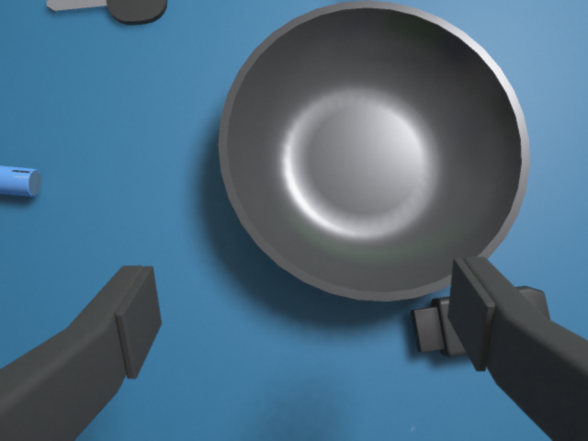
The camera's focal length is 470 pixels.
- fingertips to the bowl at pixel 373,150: 3.6 in.
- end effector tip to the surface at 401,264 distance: 2.7 in.
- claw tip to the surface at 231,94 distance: 3.4 in.
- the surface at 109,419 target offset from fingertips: 2.7 in left, then 2.8 in down, then 1.2 in forward.
